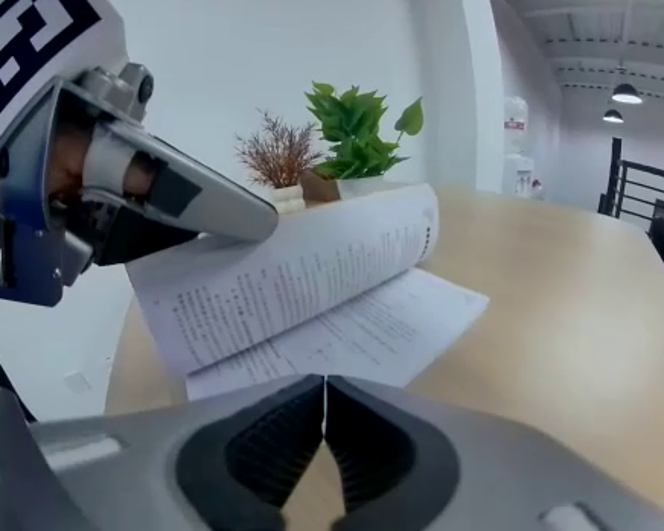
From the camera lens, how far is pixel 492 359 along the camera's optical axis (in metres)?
0.145

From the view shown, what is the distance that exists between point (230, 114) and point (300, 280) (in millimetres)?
747

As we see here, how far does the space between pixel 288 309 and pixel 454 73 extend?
1.533 metres

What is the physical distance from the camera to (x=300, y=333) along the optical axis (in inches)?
7.63

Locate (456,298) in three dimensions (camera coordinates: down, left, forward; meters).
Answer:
(0.033, -0.123, 0.209)

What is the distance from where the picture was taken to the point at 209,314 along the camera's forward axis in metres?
0.138

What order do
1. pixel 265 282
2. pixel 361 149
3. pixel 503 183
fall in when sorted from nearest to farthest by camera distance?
pixel 265 282 < pixel 361 149 < pixel 503 183

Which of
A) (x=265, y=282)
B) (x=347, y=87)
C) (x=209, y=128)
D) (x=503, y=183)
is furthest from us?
(x=503, y=183)

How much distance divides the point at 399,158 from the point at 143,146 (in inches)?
18.82

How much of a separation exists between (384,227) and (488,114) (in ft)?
4.942

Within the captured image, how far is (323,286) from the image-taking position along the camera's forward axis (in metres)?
0.182

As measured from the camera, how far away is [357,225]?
0.608ft

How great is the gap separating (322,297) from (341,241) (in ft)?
0.160

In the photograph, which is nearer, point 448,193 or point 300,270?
point 300,270

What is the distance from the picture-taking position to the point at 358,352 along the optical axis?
16.9 cm

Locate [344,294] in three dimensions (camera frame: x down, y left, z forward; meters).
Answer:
(0.026, -0.012, 0.202)

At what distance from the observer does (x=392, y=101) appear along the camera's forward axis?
0.968 metres

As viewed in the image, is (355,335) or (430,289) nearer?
(355,335)

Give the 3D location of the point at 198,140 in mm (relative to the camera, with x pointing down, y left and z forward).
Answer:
(-391, 418, 601)

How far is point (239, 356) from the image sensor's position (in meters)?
0.174

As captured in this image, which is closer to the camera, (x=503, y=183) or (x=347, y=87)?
(x=347, y=87)

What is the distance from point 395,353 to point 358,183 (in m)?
0.372

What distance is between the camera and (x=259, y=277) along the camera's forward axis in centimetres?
14.8
